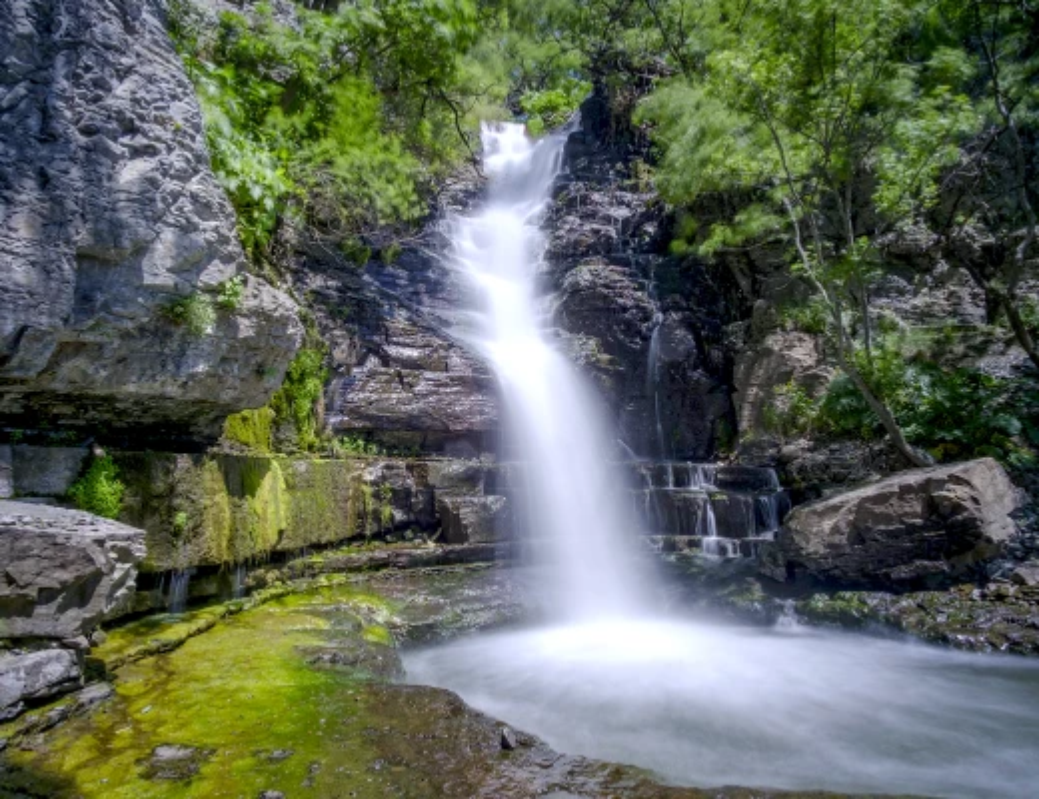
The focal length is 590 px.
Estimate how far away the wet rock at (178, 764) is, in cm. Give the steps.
Edge pixels: (142, 775), (213, 750)
Actual size ≈ 37.6 cm
Size in the image = √((213 − 142)² + (775 − 750)²) = 75 px
Depth = focal length × actual size / size in the image = 590 × 37.6 / 75 = 295.8 cm
